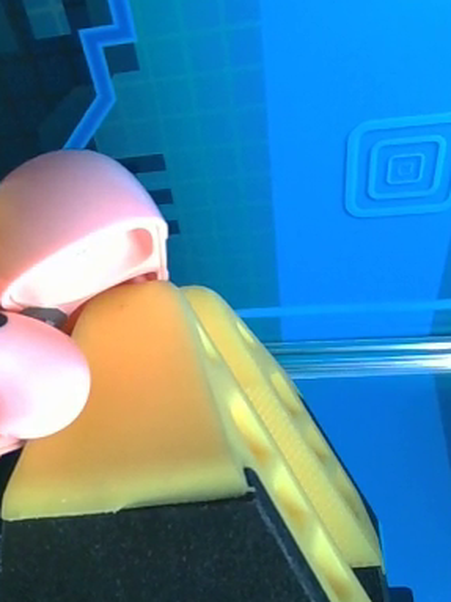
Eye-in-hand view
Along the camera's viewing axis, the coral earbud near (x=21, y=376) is 6.5 cm out.
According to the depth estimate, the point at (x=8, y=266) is 6.8 cm from the camera.
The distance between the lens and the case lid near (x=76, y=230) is 6.4 cm.
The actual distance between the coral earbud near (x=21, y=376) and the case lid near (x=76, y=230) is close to 1.7 cm.
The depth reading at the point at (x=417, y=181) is 65.6 cm.
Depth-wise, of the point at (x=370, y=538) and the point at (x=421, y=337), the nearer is the point at (x=370, y=538).
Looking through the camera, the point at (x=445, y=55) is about 56.4 cm away.
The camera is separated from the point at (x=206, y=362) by 8.6 cm.
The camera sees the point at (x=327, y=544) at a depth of 8.9 cm.
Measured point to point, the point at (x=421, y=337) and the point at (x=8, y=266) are 80.1 cm apart.
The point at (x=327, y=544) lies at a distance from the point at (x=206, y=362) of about 3.3 cm.
